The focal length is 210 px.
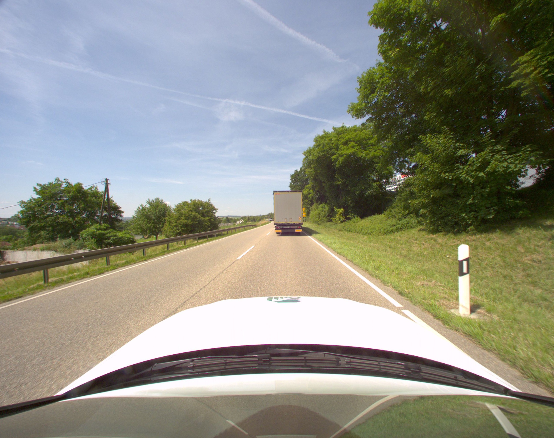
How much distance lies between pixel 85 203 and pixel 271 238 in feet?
75.2

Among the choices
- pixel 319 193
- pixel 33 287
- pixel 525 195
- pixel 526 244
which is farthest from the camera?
pixel 319 193

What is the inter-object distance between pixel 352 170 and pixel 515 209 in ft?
53.0

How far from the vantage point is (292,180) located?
75.6 meters

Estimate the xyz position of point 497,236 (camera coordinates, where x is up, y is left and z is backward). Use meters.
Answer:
(-0.79, -9.32, -8.90)

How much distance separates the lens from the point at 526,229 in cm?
849

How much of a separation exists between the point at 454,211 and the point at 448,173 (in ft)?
6.78

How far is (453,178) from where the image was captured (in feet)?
32.5

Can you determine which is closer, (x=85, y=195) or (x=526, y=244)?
(x=526, y=244)

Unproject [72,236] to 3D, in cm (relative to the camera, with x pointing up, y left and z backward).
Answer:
(-200, 2324, -2314)

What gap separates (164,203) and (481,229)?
42.3m

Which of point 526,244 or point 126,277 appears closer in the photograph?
point 126,277

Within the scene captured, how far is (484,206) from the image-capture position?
9555 mm

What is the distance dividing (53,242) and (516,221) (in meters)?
37.8

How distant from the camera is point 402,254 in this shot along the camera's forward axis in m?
8.36

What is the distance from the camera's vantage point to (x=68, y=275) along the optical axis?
23.4 ft

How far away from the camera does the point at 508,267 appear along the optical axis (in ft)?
19.8

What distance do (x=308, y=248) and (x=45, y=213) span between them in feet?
98.6

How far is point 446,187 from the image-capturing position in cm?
1079

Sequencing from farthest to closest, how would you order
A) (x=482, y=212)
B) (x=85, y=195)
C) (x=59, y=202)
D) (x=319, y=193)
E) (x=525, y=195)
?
1. (x=319, y=193)
2. (x=85, y=195)
3. (x=59, y=202)
4. (x=525, y=195)
5. (x=482, y=212)

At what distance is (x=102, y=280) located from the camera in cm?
588

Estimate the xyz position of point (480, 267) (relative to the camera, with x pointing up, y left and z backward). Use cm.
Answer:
(-151, -615, -639)

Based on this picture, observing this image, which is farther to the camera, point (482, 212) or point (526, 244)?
point (482, 212)
